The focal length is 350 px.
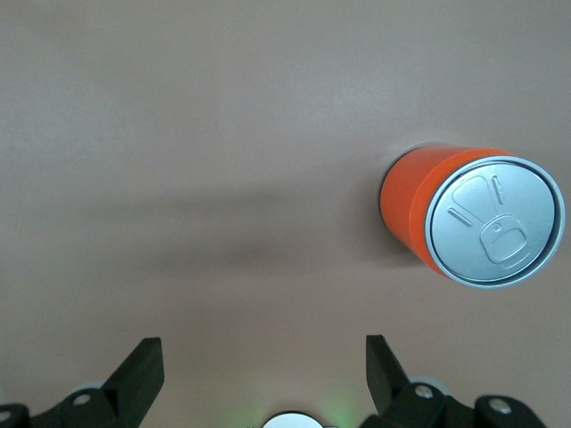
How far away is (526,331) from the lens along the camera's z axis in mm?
658

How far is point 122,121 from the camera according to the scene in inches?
23.65

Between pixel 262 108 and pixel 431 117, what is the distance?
286 millimetres

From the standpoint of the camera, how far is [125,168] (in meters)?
0.62

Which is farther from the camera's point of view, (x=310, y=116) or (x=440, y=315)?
(x=440, y=315)

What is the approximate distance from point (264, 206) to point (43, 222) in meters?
0.42

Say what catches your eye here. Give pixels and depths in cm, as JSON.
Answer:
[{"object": "can", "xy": [472, 218], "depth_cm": 41.2}]

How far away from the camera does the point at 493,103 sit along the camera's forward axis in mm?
572

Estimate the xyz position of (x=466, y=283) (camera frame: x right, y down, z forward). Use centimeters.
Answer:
(22.4, 8.6, 43.1)

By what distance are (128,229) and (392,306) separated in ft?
1.70

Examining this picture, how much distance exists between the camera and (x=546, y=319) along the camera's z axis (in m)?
0.65

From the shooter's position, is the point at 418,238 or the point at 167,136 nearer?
the point at 418,238

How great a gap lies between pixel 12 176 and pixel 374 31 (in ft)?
2.26

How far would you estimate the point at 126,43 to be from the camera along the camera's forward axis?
573 millimetres

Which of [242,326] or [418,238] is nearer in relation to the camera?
[418,238]

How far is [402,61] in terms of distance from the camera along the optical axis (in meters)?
0.56

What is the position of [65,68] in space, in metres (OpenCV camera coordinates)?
(-0.380, -0.252, 0.585)

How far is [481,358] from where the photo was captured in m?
0.67
